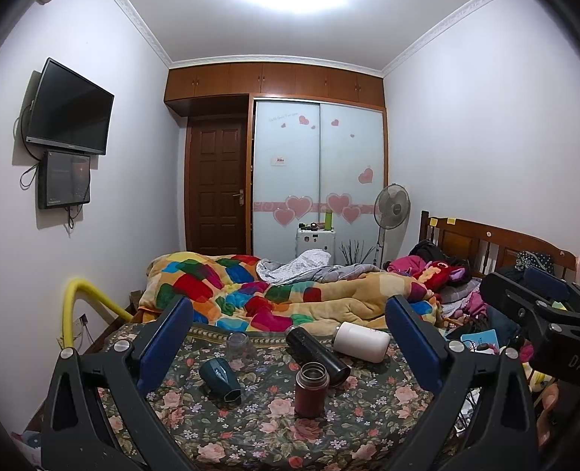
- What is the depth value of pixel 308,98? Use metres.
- 2.13 m
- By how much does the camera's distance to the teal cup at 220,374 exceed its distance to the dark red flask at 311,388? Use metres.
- 0.07 m
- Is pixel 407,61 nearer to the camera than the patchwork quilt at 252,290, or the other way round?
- the patchwork quilt at 252,290
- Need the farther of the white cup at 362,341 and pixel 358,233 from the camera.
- pixel 358,233
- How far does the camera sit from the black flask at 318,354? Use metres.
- 0.46 m
